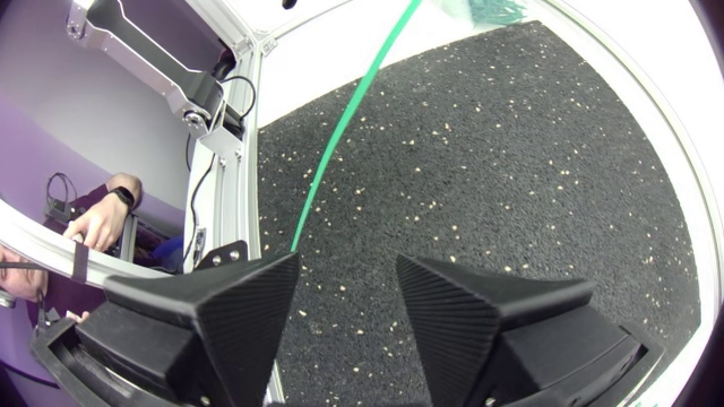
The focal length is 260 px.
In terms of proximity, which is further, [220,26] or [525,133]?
[220,26]

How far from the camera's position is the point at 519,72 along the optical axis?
288 mm

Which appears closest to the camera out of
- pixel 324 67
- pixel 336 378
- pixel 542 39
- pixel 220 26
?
pixel 336 378

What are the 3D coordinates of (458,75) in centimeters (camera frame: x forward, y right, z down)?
(32.7, 15.7, -16.9)

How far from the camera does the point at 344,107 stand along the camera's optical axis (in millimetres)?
384

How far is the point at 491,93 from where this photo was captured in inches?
11.58

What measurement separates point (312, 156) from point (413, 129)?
0.483ft

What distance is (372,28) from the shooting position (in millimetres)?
477

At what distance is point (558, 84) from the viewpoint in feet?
0.837

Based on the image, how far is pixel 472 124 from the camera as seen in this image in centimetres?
28.8

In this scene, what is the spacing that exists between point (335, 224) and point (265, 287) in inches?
9.14

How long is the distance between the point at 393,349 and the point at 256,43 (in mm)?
742

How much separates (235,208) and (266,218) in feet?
0.172

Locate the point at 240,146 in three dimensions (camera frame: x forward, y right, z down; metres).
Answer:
(0.409, -0.191, -0.076)

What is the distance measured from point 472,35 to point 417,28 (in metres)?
0.121

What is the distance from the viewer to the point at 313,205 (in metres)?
0.333

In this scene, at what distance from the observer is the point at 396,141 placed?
322mm

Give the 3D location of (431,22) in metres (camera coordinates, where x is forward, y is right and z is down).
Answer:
(0.423, 0.163, -0.343)

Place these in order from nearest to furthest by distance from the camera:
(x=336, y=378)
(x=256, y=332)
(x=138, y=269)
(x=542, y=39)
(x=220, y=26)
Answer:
(x=256, y=332), (x=138, y=269), (x=336, y=378), (x=542, y=39), (x=220, y=26)

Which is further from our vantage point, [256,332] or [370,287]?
[370,287]

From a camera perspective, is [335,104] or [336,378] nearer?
[336,378]

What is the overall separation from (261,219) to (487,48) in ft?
1.461

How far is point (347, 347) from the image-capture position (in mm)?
241
